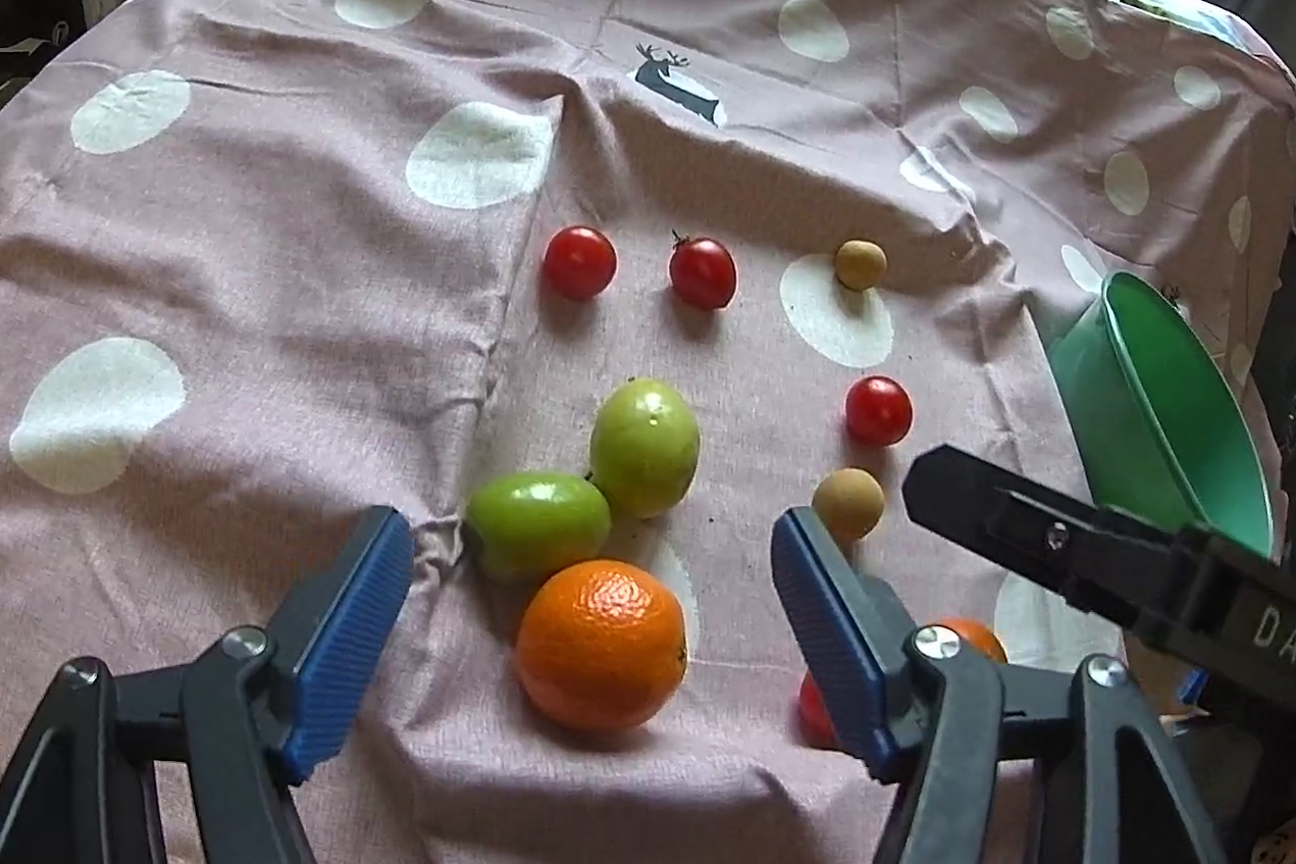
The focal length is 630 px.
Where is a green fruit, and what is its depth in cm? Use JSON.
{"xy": [648, 438], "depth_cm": 18.2}
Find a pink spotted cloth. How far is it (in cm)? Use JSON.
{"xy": [222, 295], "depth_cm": 19.8}
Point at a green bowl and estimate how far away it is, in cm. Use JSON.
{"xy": [1129, 359], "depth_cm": 21.1}
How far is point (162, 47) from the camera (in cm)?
26.0
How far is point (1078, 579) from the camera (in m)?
0.079
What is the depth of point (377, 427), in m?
0.173
